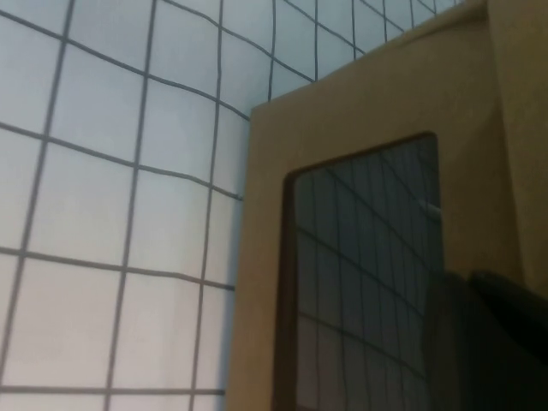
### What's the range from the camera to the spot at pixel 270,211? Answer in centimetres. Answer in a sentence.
Along the camera's viewing axis, the spot at pixel 270,211 is 25.0cm out.

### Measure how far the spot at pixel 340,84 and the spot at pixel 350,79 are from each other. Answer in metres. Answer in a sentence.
The spot at pixel 340,84 and the spot at pixel 350,79 are 0.006m apart.

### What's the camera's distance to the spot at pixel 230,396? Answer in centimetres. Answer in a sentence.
From where the picture was taken, the spot at pixel 230,396 is about 23.9cm away.

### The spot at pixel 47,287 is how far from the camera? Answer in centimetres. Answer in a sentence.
The distance between the lens and the spot at pixel 47,287 is 20.7cm.

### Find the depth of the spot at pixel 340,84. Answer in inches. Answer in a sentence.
The estimated depth of the spot at pixel 340,84 from the camera is 9.1in.

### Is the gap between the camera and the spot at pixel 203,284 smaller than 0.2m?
no

